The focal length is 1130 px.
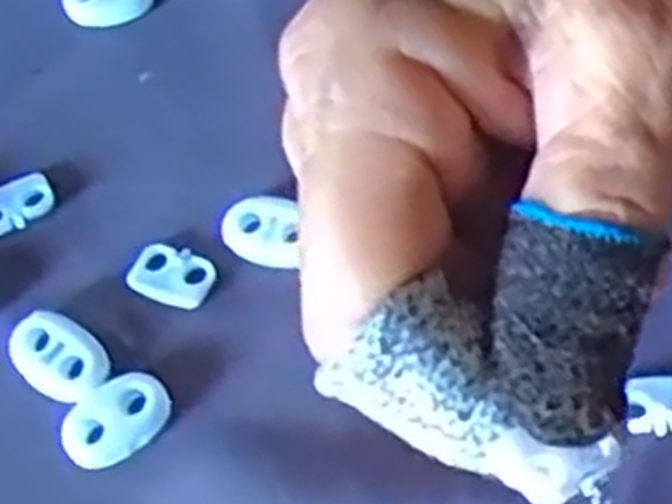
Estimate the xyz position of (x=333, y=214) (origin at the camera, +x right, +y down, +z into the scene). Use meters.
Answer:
(0.000, -0.005, 0.158)

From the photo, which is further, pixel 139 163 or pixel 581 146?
pixel 139 163

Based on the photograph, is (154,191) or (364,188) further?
(154,191)

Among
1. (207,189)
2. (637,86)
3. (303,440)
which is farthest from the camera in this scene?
(207,189)

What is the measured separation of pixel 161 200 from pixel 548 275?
0.13 meters

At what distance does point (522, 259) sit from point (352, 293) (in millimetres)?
24

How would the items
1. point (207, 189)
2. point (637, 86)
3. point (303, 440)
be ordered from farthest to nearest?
point (207, 189) > point (303, 440) > point (637, 86)

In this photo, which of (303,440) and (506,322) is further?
(303,440)

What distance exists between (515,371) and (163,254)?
118 millimetres

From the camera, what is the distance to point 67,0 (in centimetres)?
28.7

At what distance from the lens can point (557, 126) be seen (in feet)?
0.53

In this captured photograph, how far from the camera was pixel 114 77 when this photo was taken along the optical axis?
27.9 centimetres

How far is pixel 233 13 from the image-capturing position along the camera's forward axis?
28.4cm

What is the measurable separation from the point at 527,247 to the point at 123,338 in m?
0.12

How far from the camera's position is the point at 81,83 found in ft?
0.92

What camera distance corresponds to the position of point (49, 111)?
27.8 cm

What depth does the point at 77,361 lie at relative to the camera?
0.24 meters

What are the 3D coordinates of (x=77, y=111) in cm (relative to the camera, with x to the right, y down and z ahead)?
(-6.2, -3.4, 27.6)

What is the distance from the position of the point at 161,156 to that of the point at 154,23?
0.04 m

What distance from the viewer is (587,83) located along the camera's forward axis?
15.6cm

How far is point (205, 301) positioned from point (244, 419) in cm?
2.9

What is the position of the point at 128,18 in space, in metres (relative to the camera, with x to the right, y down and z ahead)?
(-0.052, -0.059, 0.286)

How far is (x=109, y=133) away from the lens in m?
0.27
